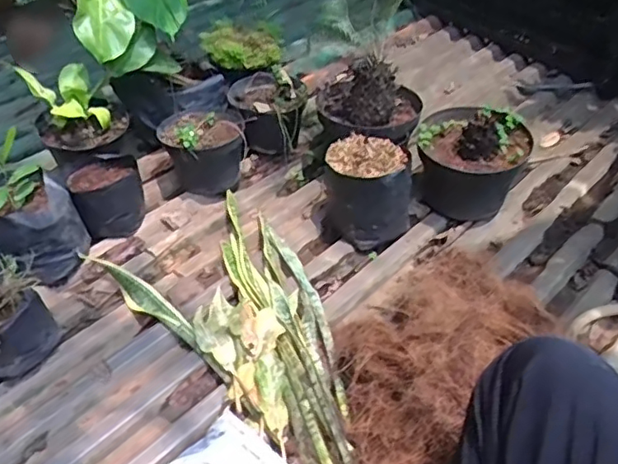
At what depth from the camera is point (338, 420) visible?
79.9 cm

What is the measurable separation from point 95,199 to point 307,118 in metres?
0.538

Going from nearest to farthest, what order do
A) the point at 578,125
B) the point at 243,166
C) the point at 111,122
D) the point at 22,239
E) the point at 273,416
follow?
the point at 273,416, the point at 22,239, the point at 111,122, the point at 243,166, the point at 578,125

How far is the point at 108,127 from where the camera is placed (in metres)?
1.172

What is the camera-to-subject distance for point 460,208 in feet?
3.730

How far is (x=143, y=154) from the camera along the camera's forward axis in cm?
128.3

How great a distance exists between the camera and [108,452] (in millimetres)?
807

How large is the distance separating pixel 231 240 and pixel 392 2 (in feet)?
1.698

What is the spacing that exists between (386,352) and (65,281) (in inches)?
23.03

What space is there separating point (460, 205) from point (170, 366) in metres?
0.600

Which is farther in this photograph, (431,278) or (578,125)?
(578,125)

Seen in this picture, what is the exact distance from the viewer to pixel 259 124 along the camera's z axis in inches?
50.35

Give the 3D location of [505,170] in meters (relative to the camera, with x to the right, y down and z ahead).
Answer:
(0.355, -0.111, 1.078)

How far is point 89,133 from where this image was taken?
3.782ft

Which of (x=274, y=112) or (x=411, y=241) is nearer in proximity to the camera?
(x=411, y=241)

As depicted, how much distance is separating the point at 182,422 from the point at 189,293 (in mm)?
260

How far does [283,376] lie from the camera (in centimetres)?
86.1

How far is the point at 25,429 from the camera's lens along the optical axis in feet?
2.717

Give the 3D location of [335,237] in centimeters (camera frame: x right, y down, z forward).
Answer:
(4.9, 1.1, 109.3)

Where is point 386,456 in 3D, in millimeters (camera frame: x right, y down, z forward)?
(97, 279, 737)

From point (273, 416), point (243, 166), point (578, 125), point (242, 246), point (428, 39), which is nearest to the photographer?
point (273, 416)

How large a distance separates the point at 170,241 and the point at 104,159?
191 mm
